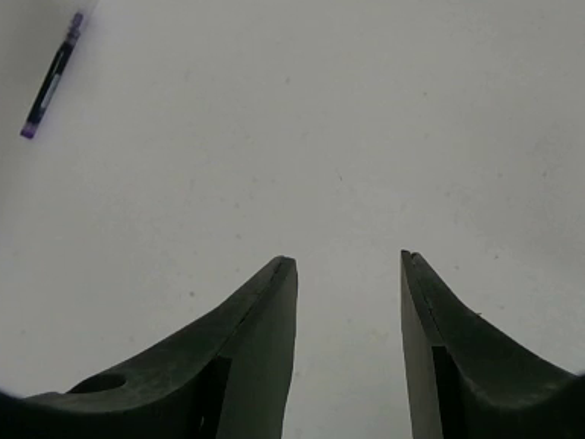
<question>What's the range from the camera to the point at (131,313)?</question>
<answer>41.7 centimetres</answer>
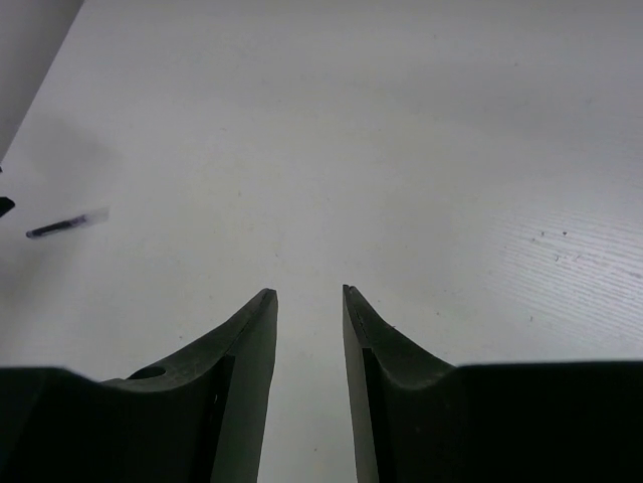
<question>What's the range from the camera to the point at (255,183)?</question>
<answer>38.2 centimetres</answer>
